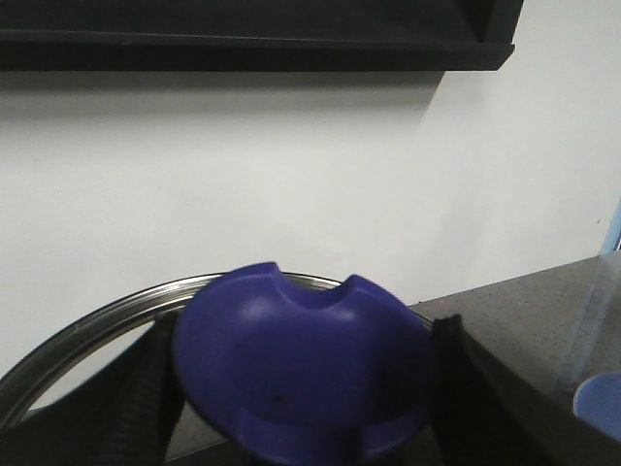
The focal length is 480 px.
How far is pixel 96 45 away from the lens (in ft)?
0.92

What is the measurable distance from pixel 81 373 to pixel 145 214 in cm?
16.5

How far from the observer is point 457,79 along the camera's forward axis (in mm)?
492

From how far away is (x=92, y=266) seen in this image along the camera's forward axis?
0.40 meters

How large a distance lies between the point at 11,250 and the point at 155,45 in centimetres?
19.7

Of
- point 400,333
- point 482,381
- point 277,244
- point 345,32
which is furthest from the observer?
point 277,244

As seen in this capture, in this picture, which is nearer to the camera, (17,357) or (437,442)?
(437,442)

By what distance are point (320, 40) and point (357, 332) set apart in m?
0.28

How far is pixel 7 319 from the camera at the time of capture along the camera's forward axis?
15.14 inches

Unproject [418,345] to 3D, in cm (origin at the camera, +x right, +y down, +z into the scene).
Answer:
(2.4, 3.0, 10.8)

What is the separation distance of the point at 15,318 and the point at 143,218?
0.13m

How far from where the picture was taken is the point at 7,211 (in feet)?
1.15

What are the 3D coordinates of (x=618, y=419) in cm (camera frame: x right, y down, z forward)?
(26.4, 17.7, 41.3)

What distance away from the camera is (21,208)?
0.35 m

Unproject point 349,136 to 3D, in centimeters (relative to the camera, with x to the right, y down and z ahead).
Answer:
(3.8, -7.5, 46.3)

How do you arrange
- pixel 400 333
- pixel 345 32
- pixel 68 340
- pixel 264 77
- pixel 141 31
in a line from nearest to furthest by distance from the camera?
pixel 400 333 < pixel 68 340 < pixel 141 31 < pixel 345 32 < pixel 264 77

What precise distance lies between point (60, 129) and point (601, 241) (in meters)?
0.75

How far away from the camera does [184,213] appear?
417mm

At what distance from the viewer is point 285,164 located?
44.3 cm

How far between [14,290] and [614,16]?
0.67 metres

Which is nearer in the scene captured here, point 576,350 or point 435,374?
point 435,374

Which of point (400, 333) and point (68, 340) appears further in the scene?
point (68, 340)

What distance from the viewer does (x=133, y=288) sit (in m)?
0.42
